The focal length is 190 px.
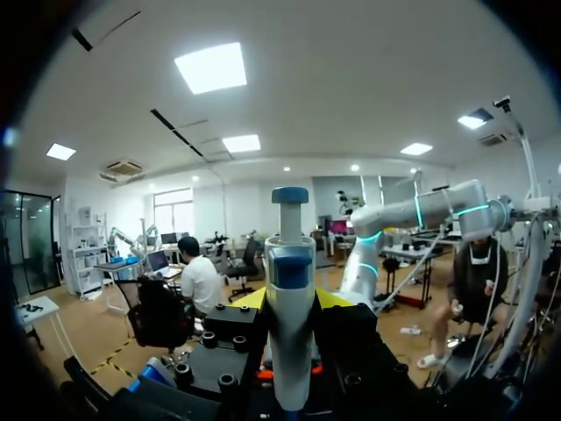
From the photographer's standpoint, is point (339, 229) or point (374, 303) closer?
point (374, 303)

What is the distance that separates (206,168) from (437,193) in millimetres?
4067

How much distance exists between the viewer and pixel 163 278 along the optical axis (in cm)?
153.8

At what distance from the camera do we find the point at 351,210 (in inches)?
93.05

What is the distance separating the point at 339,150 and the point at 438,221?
11.844ft

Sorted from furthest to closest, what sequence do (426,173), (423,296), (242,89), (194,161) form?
(426,173) > (194,161) > (423,296) > (242,89)

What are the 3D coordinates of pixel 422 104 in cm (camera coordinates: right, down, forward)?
(181.3, -157.0, 168.8)

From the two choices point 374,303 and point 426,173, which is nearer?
point 374,303

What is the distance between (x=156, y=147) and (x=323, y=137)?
2.938 meters

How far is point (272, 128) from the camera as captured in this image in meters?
2.623

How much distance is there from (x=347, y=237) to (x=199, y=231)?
4223 mm

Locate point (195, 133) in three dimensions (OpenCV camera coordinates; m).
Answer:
(-1.405, -1.292, 2.333)

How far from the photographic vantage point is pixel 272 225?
524.6cm

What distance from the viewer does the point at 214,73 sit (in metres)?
1.182

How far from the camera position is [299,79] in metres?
1.527

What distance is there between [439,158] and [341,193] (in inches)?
161.14

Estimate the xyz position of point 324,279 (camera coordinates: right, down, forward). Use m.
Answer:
(0.385, 0.649, 1.927)

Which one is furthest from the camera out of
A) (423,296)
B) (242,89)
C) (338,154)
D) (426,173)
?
(426,173)

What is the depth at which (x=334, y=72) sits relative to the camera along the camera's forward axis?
1401mm

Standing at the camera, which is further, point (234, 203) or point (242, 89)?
point (234, 203)

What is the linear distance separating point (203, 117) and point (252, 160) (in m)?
1.757

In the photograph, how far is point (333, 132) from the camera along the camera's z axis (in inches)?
111.91

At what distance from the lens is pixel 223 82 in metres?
1.336
